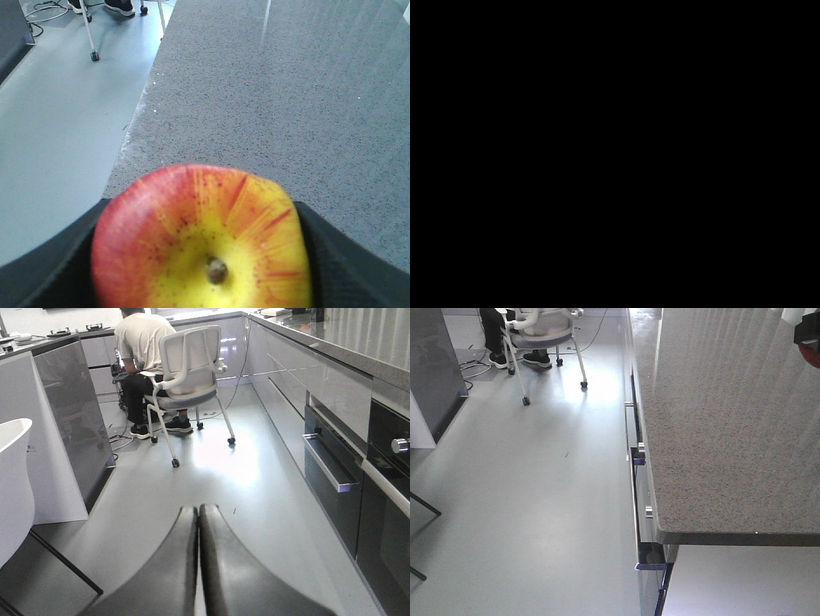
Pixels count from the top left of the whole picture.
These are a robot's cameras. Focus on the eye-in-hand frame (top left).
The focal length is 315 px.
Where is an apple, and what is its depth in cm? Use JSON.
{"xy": [202, 237], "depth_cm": 8.9}
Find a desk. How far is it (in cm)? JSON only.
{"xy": [288, 97], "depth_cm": 67.3}
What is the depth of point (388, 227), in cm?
47.9
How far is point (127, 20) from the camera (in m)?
2.536
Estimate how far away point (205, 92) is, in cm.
67.5
